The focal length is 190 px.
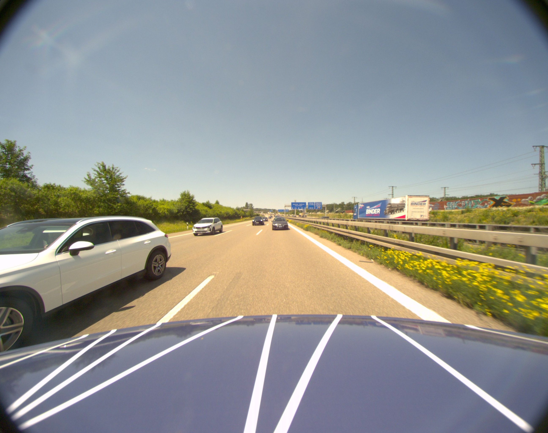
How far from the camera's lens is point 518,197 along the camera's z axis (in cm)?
3014

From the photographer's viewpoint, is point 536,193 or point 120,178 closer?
point 120,178

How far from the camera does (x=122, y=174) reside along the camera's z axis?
25599 mm

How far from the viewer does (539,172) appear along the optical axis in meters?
34.5

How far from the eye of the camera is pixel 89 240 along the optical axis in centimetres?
348

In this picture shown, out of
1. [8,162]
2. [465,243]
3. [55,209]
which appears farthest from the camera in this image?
[55,209]

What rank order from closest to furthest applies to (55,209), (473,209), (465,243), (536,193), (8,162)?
(465,243) → (8,162) → (55,209) → (536,193) → (473,209)

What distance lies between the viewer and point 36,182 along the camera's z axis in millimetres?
18113

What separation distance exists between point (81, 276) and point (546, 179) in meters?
59.6

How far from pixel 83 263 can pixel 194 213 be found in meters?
44.5

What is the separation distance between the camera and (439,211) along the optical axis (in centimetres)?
2039

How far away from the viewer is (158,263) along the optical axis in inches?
195

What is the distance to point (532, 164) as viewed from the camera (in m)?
34.4

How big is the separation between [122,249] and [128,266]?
366mm

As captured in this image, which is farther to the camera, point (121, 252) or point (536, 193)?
point (536, 193)

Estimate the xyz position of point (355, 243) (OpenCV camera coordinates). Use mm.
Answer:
(4166, 1295, 10015)

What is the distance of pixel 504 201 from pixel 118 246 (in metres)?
50.1

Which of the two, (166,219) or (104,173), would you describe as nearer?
(104,173)

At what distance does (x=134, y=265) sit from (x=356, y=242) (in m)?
8.87

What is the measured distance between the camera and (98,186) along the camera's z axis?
23599 mm

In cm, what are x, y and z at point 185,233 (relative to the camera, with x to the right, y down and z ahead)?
(-1040, 172, 2222)

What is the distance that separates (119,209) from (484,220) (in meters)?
53.4

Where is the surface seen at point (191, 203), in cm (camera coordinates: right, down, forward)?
(-1905, -358, 4407)
